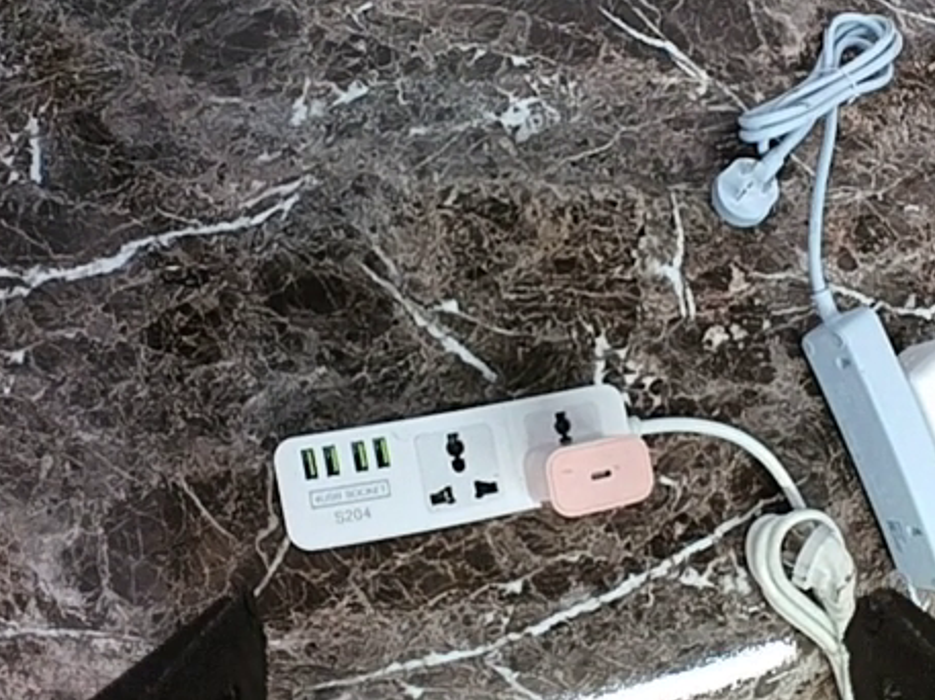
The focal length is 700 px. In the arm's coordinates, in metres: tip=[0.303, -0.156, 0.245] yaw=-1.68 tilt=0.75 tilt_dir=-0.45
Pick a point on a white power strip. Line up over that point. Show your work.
White power strip: pixel (447, 469)
Where the gripper would land: (418, 529)
Gap right in the image ≈ 0.012 m
Gap up in the image ≈ 0.026 m
Image right, in the arm's axes = (cos(yaw), sin(yaw)) = (cos(-1.68), sin(-1.68)) = (-0.109, -0.994)
Image up, in the arm's axes = (-sin(yaw), cos(yaw)) = (0.994, -0.109)
Move = gap right × image right + gap up × image up = 0.012 × (-0.109, -0.994) + 0.026 × (0.994, -0.109) = (0.025, -0.015) m
Goal = tip + move = (0.303, -0.156) + (0.025, -0.015) = (0.328, -0.171) m
Length of the move = √(0.025² + (-0.015)²) = 0.029 m
Lined up before the move (within 0.02 m)? 0.029 ≥ 0.02, so no
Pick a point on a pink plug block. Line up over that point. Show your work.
Pink plug block: pixel (596, 475)
Where the gripper would land: (418, 529)
Gap right in the image ≈ 0.065 m
Gap up in the image ≈ 0.023 m
Image right, in the arm's axes = (cos(yaw), sin(yaw)) = (cos(-1.68), sin(-1.68)) = (-0.109, -0.994)
Image up, in the arm's axes = (-sin(yaw), cos(yaw)) = (0.994, -0.109)
Move = gap right × image right + gap up × image up = 0.065 × (-0.109, -0.994) + 0.023 × (0.994, -0.109) = (0.016, -0.067) m
Goal = tip + move = (0.303, -0.156) + (0.016, -0.067) = (0.319, -0.223) m
Length of the move = √(0.016² + (-0.067)²) = 0.069 m
Lined up before the move (within 0.02 m)? 0.069 ≥ 0.02, so no
